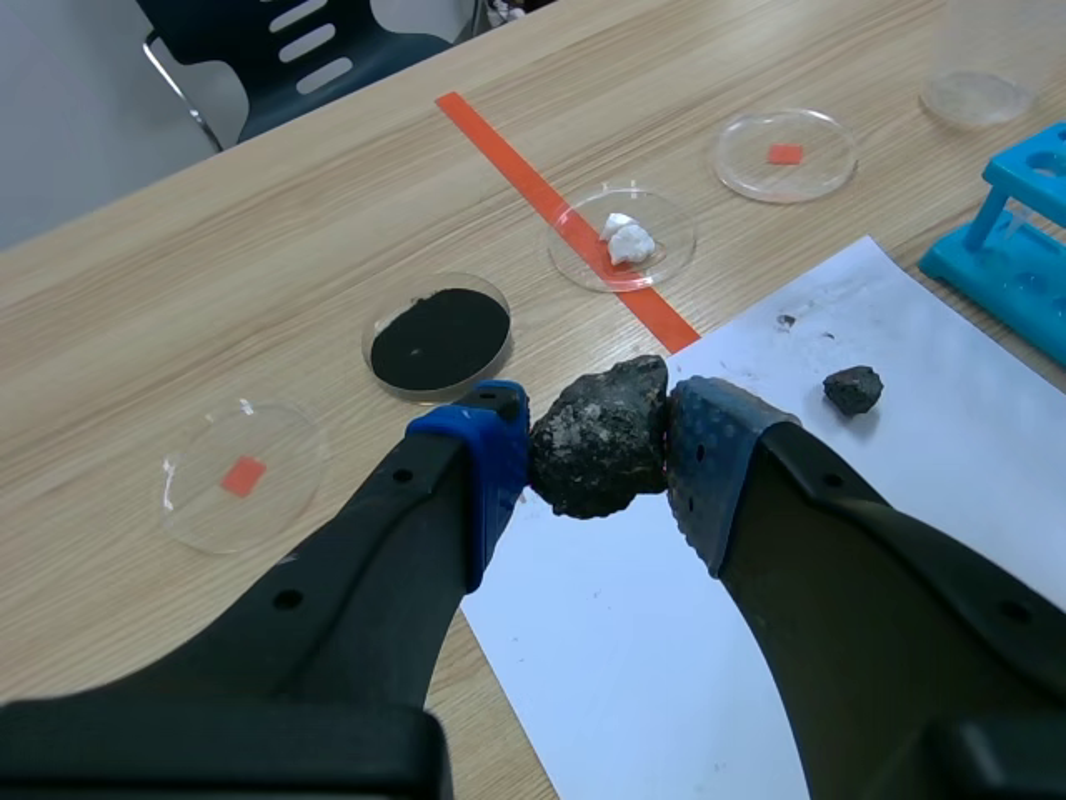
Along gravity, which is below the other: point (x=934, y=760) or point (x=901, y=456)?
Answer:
point (x=901, y=456)
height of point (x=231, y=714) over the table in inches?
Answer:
9.6
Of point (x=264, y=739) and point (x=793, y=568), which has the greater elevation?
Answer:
point (x=264, y=739)
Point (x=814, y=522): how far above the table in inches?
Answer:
8.0
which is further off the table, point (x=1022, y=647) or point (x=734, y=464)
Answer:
point (x=1022, y=647)
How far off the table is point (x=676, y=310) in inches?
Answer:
0.0
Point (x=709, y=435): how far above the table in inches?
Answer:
7.4
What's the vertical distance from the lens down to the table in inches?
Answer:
11.6
